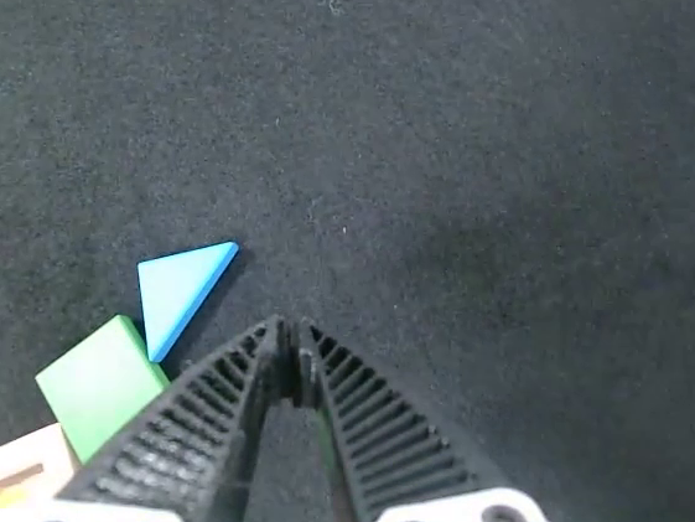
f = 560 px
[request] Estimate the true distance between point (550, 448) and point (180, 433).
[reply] Approx. 12.3 centimeters
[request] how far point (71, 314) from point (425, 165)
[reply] Approx. 13.5 centimeters
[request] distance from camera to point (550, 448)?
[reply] Approx. 17.2 centimeters
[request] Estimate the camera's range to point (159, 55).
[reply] Approx. 21.6 centimeters
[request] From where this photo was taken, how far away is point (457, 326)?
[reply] Approx. 18.2 centimeters
